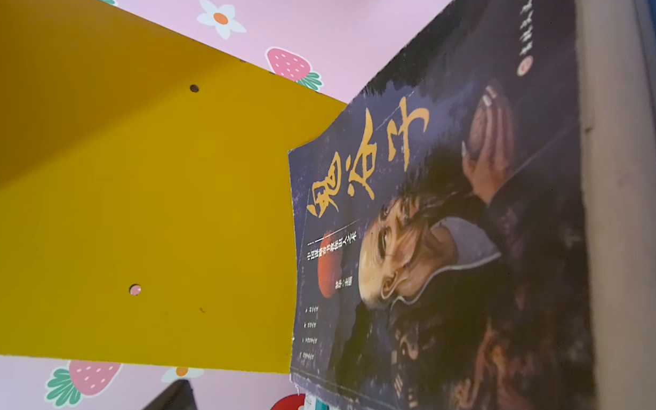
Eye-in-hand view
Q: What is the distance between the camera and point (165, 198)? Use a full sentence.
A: The camera sees point (165, 198) at a depth of 233 millimetres.
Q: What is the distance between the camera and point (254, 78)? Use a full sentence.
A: The camera sees point (254, 78) at a depth of 276 millimetres.
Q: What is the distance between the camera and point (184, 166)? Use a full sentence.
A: The camera sees point (184, 166) at a depth of 242 millimetres.
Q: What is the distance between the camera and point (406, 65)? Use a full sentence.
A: The camera sees point (406, 65) at a depth of 148 millimetres.
